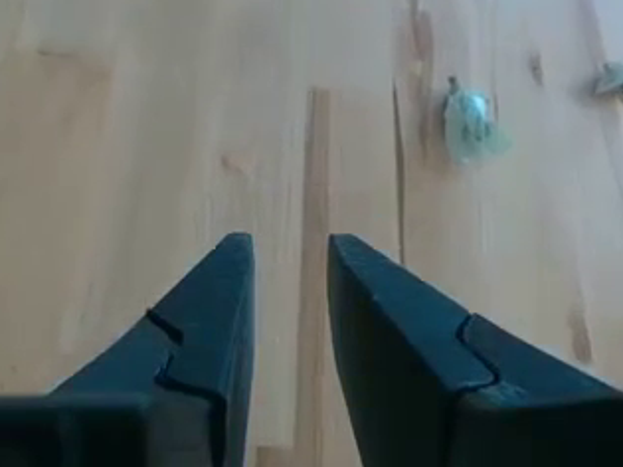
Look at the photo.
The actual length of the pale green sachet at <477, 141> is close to 1.4 inches.
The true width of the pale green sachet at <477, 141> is 0.9 inches.
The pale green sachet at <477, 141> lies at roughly 11.6 inches from the camera.
